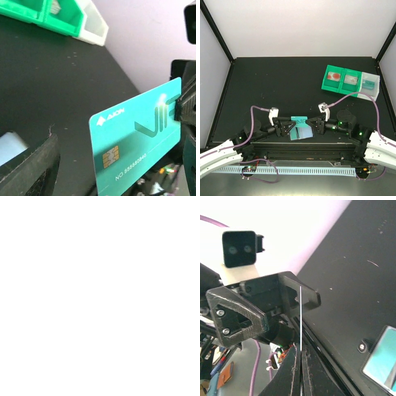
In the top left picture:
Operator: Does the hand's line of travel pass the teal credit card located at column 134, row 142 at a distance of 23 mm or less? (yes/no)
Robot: Yes.
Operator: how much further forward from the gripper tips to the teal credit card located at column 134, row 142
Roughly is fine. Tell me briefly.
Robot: Estimated 9 mm.
